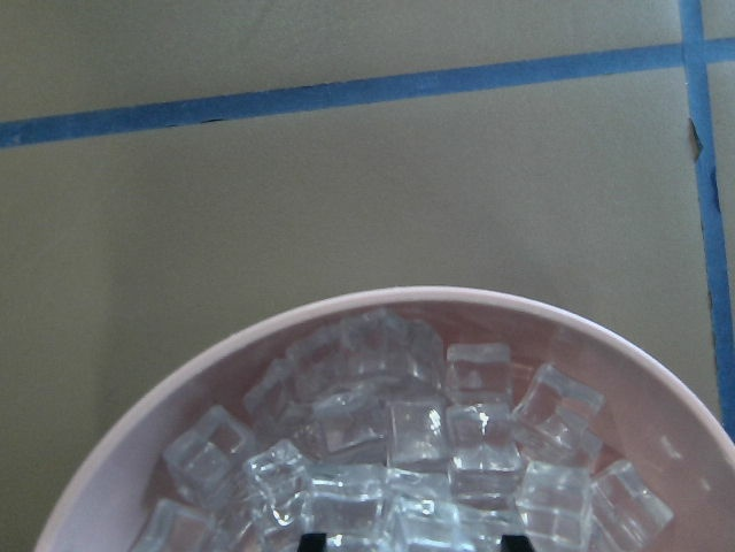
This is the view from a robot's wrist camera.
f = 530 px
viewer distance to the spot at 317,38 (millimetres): 221
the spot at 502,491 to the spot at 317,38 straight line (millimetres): 188
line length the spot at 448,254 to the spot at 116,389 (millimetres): 151
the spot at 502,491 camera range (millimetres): 176
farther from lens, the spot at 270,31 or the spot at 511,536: spot at 270,31
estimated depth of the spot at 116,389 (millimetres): 220
